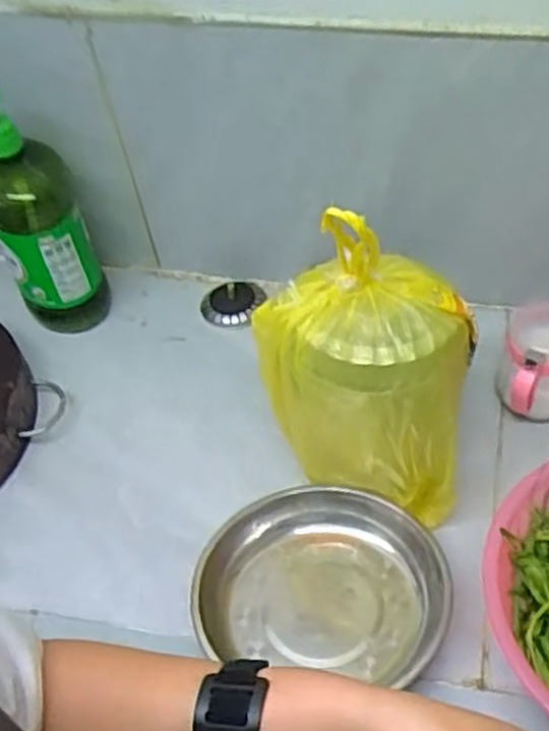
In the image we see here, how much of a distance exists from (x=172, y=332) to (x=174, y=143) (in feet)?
0.70

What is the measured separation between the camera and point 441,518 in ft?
2.38

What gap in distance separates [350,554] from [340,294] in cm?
24.7

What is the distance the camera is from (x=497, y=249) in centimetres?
86.5

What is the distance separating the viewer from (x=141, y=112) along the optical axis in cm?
85.9

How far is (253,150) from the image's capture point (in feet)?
2.84

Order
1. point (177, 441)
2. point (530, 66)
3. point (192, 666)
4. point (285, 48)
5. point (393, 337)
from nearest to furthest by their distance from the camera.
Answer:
point (192, 666)
point (393, 337)
point (530, 66)
point (285, 48)
point (177, 441)

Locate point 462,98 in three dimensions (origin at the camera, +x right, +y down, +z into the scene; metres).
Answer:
(0.172, -0.244, 0.744)

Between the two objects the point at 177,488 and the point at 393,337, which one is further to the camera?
the point at 177,488

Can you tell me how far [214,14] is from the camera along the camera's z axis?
2.520 feet

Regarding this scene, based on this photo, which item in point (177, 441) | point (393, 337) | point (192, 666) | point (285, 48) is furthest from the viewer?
point (177, 441)

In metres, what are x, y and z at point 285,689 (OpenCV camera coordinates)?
(0.005, 0.174, 0.418)

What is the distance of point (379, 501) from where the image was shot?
712 mm

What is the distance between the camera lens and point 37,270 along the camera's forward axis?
913 millimetres

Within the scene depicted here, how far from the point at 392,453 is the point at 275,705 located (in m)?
0.29

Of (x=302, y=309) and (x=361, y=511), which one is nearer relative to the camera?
(x=302, y=309)

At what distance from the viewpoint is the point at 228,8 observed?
29.82 inches

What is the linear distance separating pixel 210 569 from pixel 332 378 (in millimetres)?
210

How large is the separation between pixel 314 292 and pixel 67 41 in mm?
381

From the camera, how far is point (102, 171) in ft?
3.03

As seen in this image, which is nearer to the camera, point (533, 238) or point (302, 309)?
point (302, 309)

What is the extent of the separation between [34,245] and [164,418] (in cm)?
22.9

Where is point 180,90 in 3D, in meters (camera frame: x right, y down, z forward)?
(-0.093, -0.272, 0.832)
